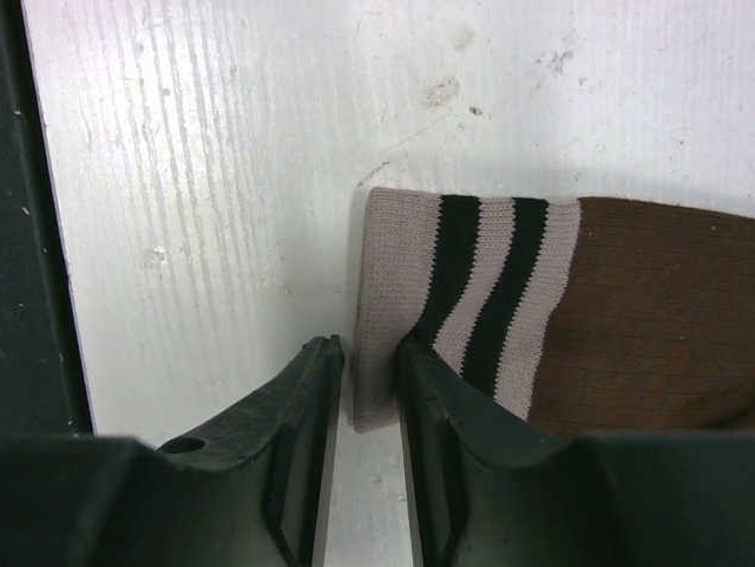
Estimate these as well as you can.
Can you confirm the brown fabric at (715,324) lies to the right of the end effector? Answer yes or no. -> Yes.
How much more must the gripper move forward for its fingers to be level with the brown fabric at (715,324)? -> I'd say 12 mm.
